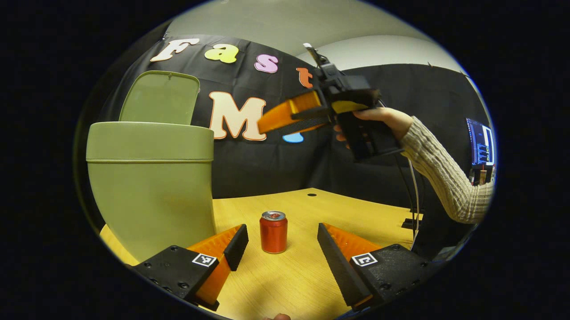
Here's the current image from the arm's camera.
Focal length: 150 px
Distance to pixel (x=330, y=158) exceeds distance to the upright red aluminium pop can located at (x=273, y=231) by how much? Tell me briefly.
0.699 metres farther.
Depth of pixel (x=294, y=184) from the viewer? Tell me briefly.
Around 0.916 metres.
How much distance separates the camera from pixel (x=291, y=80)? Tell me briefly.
Looks like 0.838 metres.
